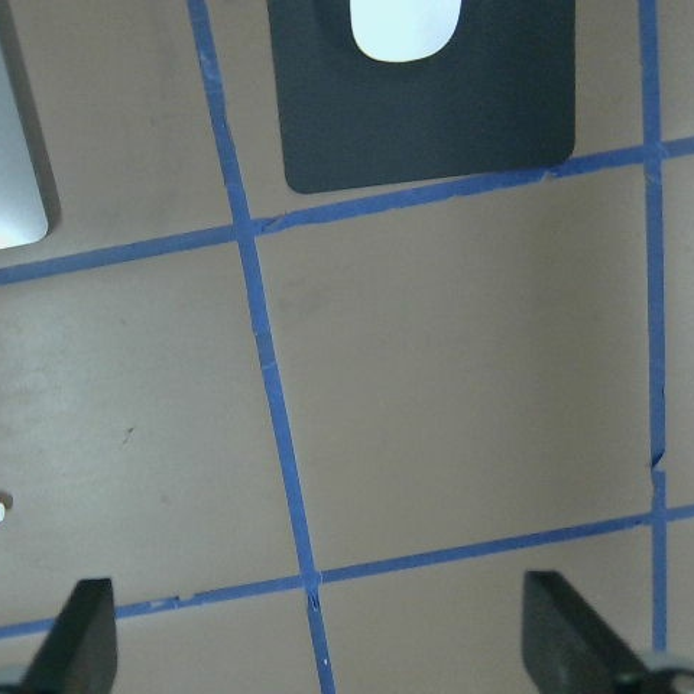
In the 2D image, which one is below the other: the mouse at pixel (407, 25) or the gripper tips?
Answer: the gripper tips
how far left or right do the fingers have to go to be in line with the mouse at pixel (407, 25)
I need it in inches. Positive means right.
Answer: 2.4
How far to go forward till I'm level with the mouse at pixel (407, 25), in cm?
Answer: 21.3
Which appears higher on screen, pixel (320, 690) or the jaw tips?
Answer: the jaw tips
